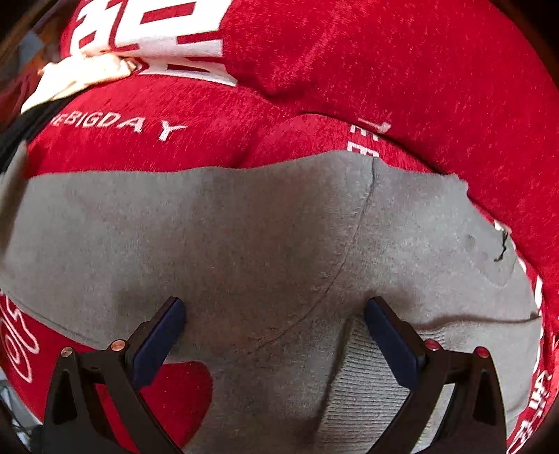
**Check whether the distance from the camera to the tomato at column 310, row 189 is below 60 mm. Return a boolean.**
not visible

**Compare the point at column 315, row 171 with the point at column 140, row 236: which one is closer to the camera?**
the point at column 140, row 236

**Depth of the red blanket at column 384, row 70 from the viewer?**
118 mm

